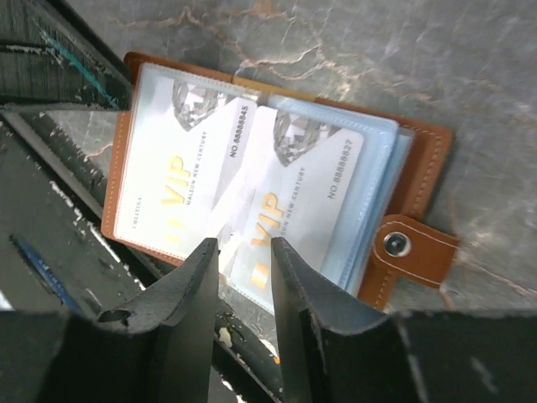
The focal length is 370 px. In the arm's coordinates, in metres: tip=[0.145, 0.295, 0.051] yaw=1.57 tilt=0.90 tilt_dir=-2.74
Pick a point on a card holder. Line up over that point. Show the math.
Card holder: at (433, 244)
Going straight down, the gripper lands at: (281, 230)
Offset right in the image ≈ 0.068 m
Offset up in the image ≈ 0.001 m
Image right, in the arm's axes = (cos(yaw), sin(yaw)) = (cos(1.57), sin(1.57)) = (0.001, 1.000)
Image up, in the arm's axes = (-sin(yaw), cos(yaw)) = (-1.000, 0.001)
Move = offset right × image right + offset up × image up = 0.068 × (0.001, 1.000) + 0.001 × (-1.000, 0.001) = (-0.001, 0.068) m
Goal = tip + move = (0.145, 0.295) + (-0.001, 0.068) = (0.144, 0.363) m
Length of the move = √((-0.001)² + 0.068²) = 0.068 m
Lined up already (within 0.02 m)? 0.068 ≥ 0.02, so no
